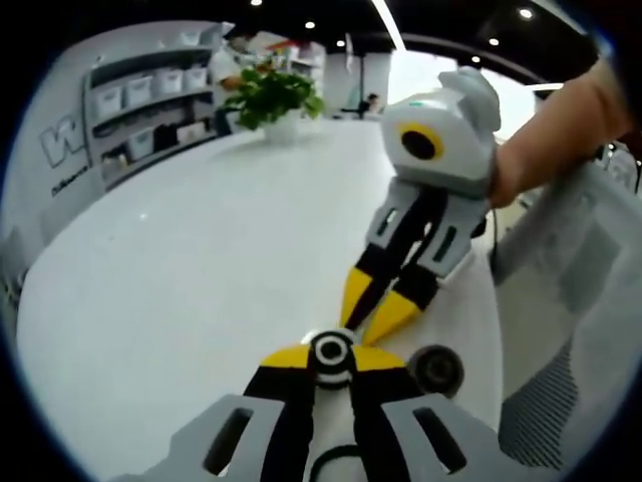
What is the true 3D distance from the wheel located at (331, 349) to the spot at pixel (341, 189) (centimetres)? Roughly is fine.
29 cm
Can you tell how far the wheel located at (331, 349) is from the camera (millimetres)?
121 mm
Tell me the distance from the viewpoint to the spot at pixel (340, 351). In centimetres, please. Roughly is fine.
12 cm
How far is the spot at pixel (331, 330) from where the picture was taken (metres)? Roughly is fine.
0.13 m
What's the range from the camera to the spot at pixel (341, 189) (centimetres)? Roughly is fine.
36 cm
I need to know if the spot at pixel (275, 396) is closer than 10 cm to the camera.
yes
